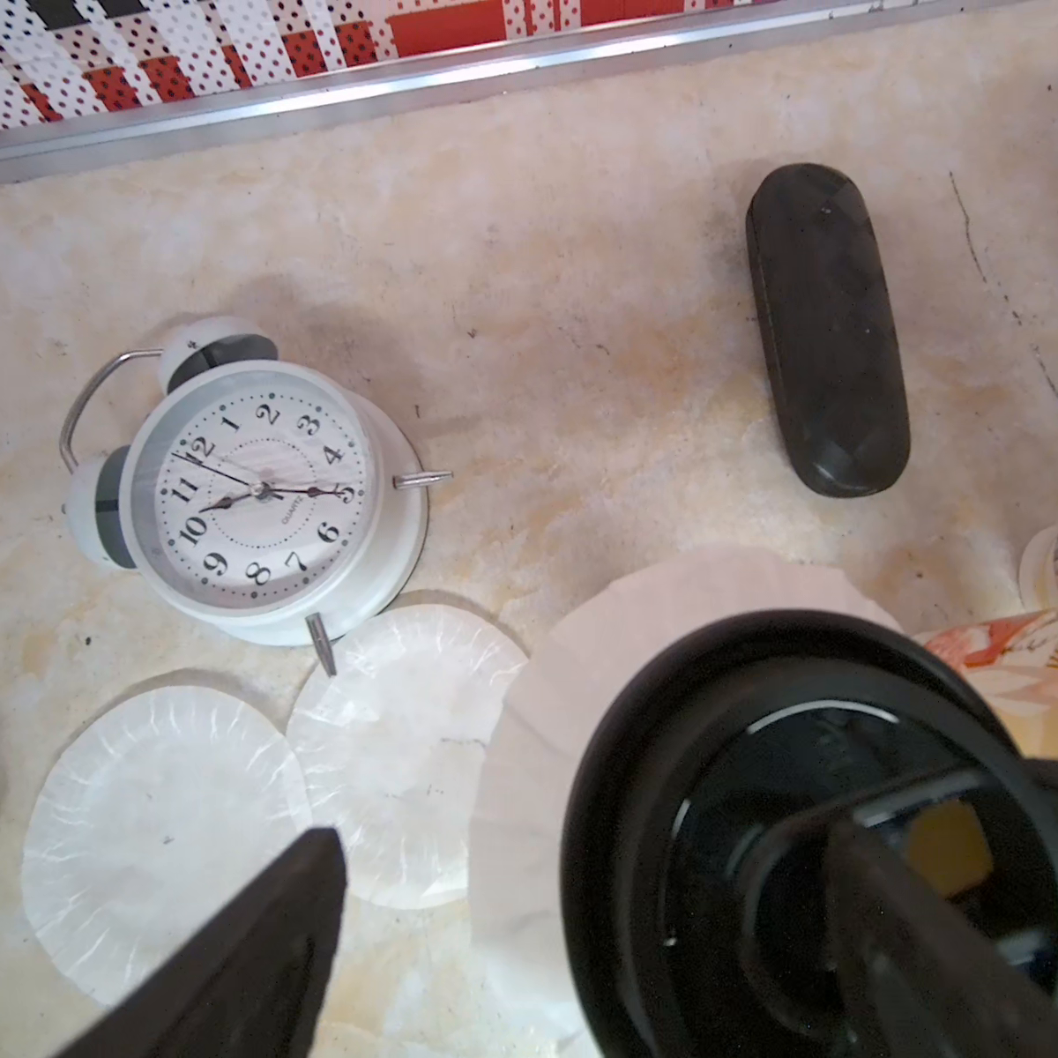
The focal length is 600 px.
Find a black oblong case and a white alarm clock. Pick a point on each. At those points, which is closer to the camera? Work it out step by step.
Black oblong case: at (823, 329), depth ≈ 28.0 cm
White alarm clock: at (265, 499), depth ≈ 24.6 cm
Comparison: 24.6 < 28.0
Closer: white alarm clock
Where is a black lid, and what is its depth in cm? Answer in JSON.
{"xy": [715, 724], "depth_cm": 9.6}
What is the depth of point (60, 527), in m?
0.283
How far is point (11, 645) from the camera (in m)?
0.272
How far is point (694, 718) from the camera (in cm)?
10.0
